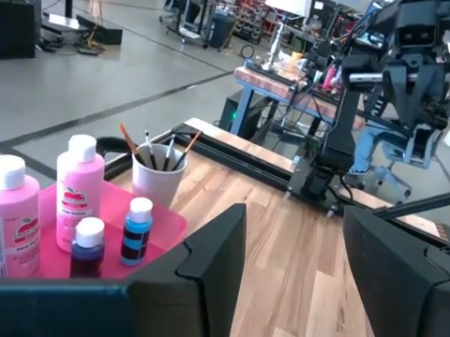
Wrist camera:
Measured against the claw, the thin paintbrush at pixel (176, 162) lies left.
The image puts the thin paintbrush at pixel (176, 162) at a depth of 50.3cm.
Measured at the fingertips, my distance to the thin brush at pixel (149, 145) is 43.9cm.
